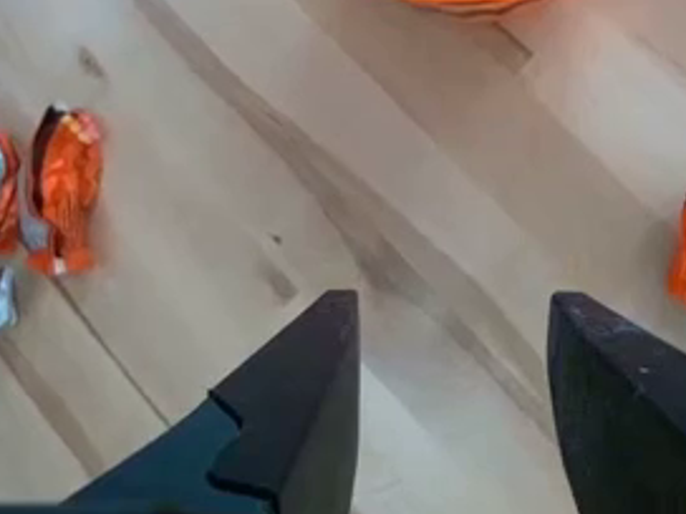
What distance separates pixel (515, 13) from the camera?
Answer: 13.5 inches.
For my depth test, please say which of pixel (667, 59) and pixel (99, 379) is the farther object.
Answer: Pixel (99, 379).
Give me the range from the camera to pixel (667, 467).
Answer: 2.7 inches.
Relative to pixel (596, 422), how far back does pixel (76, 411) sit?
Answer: 12.1 inches.
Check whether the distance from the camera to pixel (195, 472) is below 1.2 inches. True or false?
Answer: False.
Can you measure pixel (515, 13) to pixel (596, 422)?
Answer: 11.4 inches.
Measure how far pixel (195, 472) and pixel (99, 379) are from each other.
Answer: 13.5 inches.
